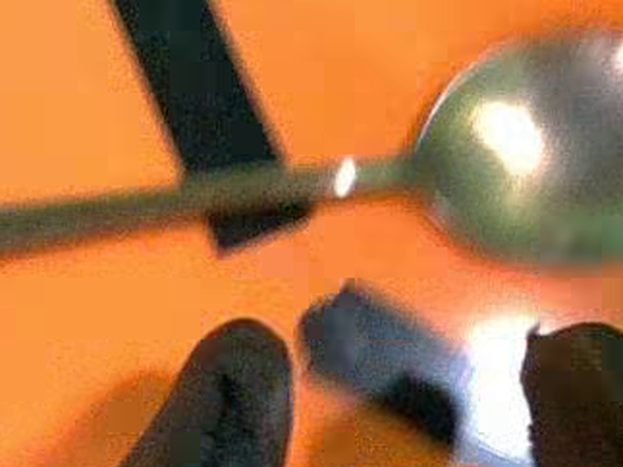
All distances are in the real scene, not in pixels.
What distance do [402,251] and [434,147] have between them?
1.7 centimetres

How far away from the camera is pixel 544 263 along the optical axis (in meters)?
0.12

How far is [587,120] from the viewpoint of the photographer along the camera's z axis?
0.12m

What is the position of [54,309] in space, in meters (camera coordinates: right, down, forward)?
(-0.036, 0.011, 0.112)

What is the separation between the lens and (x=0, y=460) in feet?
0.34

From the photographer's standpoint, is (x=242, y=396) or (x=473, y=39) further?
(x=473, y=39)

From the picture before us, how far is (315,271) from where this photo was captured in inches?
4.76

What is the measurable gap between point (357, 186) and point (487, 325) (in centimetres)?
3.0

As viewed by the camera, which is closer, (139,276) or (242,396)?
(242,396)

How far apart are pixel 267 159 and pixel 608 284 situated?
58 millimetres

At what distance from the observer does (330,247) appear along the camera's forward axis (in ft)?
0.40

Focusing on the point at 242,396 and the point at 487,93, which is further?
the point at 487,93

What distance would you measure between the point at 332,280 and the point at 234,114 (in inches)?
1.19

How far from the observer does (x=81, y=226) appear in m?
0.11

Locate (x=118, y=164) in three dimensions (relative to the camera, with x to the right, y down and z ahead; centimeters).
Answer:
(-2.9, -1.0, 12.0)

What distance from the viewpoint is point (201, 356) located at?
9.5cm

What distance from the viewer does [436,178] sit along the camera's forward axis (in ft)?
0.41

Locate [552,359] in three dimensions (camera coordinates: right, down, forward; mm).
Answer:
(29, 15, 94)

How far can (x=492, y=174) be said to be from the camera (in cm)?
12.3
